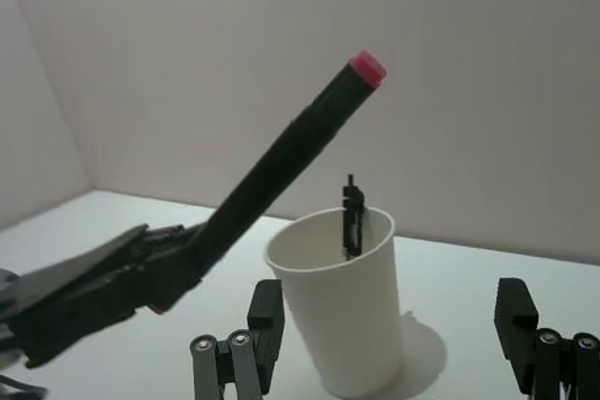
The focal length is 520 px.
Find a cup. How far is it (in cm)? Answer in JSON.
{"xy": [342, 302], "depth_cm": 31.3}
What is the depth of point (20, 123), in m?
0.882
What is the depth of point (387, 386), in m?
0.356
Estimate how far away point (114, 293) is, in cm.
22.9
